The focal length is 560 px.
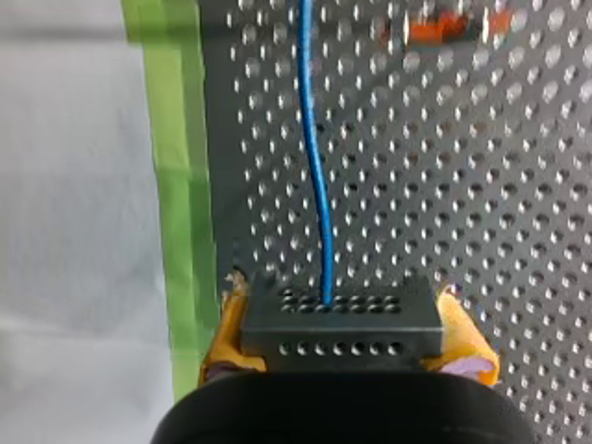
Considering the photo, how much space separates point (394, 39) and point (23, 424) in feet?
1.597

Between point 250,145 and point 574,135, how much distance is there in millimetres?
202

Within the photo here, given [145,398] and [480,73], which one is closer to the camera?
[480,73]

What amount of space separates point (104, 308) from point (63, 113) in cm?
15.7

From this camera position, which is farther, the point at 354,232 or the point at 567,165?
the point at 354,232

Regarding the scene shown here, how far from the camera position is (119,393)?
1.607 ft

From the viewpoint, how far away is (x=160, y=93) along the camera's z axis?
15.02 inches

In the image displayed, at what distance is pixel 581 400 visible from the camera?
37.5 centimetres

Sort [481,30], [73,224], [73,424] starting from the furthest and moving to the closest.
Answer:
[73,424] → [73,224] → [481,30]

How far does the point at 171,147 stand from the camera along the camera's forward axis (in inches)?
15.46

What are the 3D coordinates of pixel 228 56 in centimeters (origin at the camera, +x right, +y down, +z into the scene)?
(-4.2, -10.5, 36.0)

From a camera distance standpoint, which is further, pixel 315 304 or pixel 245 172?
pixel 245 172

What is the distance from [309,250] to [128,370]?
0.203 meters

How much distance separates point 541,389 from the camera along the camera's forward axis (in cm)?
38.1

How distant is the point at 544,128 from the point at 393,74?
0.316ft

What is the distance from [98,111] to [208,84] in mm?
87

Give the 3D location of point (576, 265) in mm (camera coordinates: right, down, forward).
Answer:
(179, 28, 346)

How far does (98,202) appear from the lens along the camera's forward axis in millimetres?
431

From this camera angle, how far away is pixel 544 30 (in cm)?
30.8

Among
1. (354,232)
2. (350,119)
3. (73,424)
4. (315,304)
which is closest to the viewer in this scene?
(315,304)

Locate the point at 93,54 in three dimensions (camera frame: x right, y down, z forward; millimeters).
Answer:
(-135, -112, 387)

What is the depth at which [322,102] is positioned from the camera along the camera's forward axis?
1.162 feet

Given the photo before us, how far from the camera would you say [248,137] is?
0.375 metres
